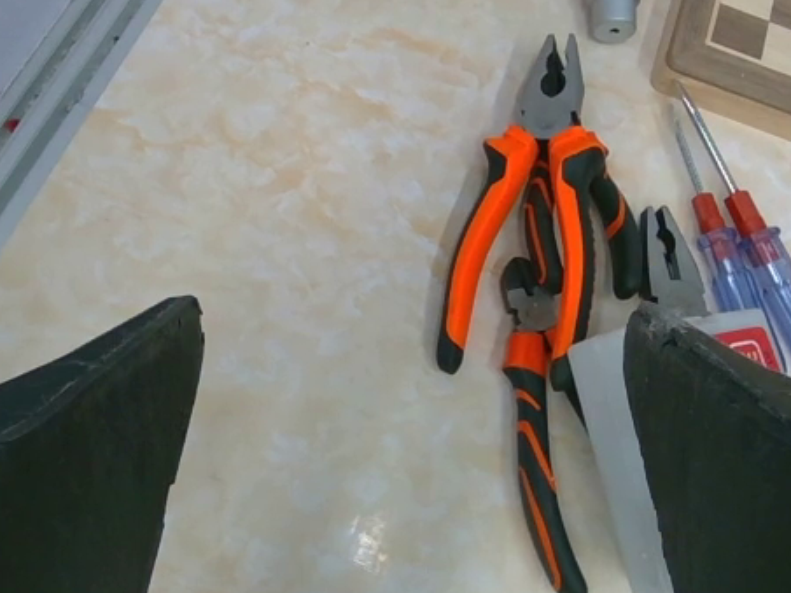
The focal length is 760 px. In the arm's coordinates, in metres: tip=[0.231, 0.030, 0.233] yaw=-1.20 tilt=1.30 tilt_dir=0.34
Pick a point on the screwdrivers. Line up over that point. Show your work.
Screwdrivers: at (772, 284)
Where the gripper would land: (356, 463)
Gap right in the image ≈ 0.213 m
Gap up in the image ≈ 0.089 m
Image right, in the arm's axes = (cos(yaw), sin(yaw)) = (cos(-1.20), sin(-1.20)) = (0.362, -0.932)
Image up, in the arm's axes = (-sin(yaw), cos(yaw)) = (0.932, 0.362)
Move = gap right × image right + gap up × image up = 0.213 × (0.362, -0.932) + 0.089 × (0.932, 0.362) = (0.160, -0.166) m
New position = tip + move = (0.231, 0.030) + (0.160, -0.166) = (0.391, -0.136) m
Length of the move = √(0.160² + (-0.166)²) = 0.231 m
Lined up before moving (within 0.02 m)? 0.231 ≥ 0.02, so no
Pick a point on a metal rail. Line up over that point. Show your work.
Metal rail: at (0, 191)
Where the gripper would land: (356, 463)
Gap right in the image ≈ -0.197 m
Gap up in the image ≈ 0.143 m
Image right, in the arm's axes = (cos(yaw), sin(yaw)) = (cos(-1.20), sin(-1.20)) = (0.362, -0.932)
Image up, in the arm's axes = (-sin(yaw), cos(yaw)) = (0.932, 0.362)
Move = gap right × image right + gap up × image up = -0.197 × (0.362, -0.932) + 0.143 × (0.932, 0.362) = (0.062, 0.235) m
New position = tip + move = (0.231, 0.030) + (0.062, 0.235) = (0.293, 0.265) m
Length of the move = √(0.062² + 0.235²) = 0.243 m
Lined up before moving (within 0.02 m)? 0.243 ≥ 0.02, so no
